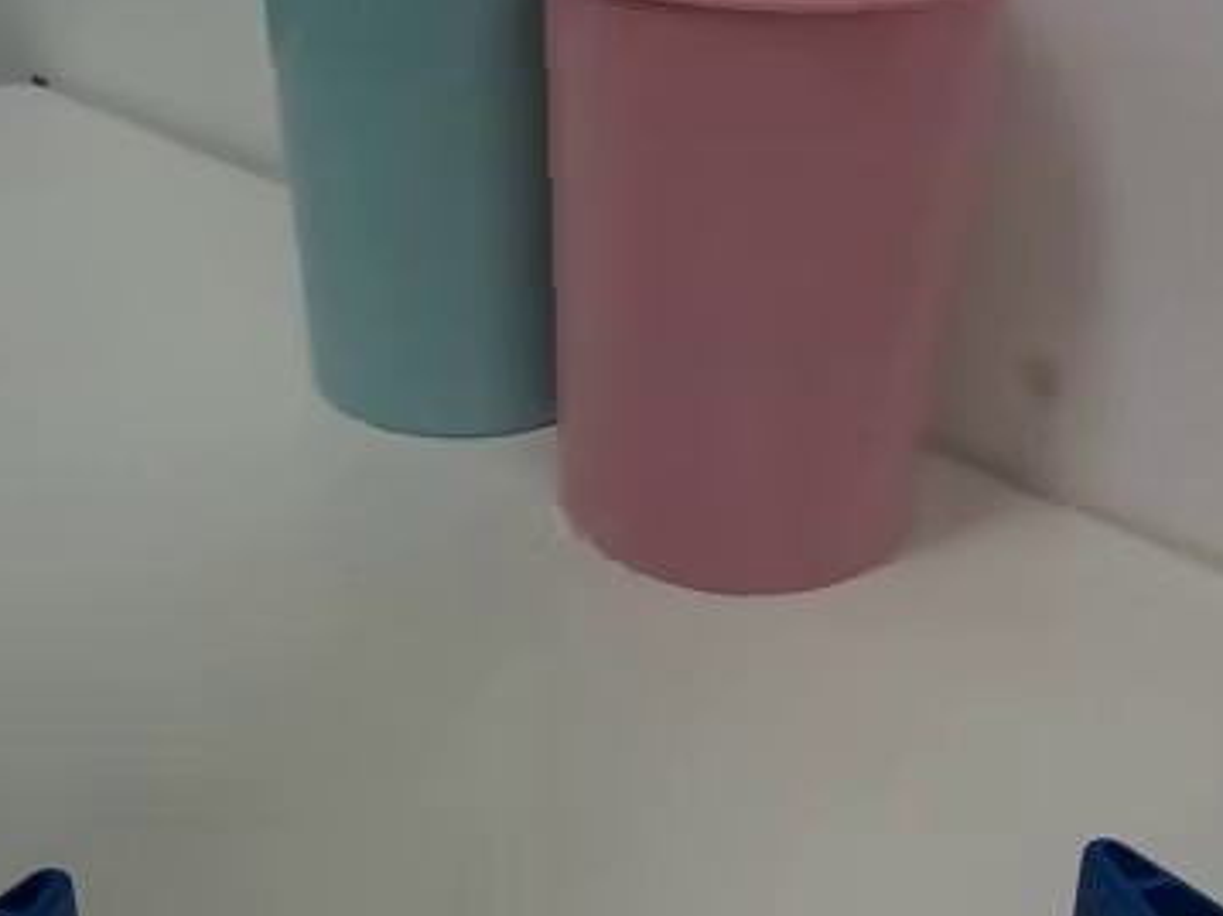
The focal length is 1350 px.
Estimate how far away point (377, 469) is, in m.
0.594
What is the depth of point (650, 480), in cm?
50.8
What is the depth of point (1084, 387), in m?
0.546
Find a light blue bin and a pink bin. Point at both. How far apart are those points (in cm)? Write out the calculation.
Light blue bin: at (404, 39), depth ≈ 51.3 cm
Pink bin: at (763, 182), depth ≈ 43.0 cm
Difference in the image plane ≈ 14.6 cm
Depth difference = 51.3 - 43.0 = 8.3 cm
Total distance = sqrt(difference in the image plane^2 + depth difference^2) = sqrt(14.6^2 + 8.3^2) = 16.8 cm
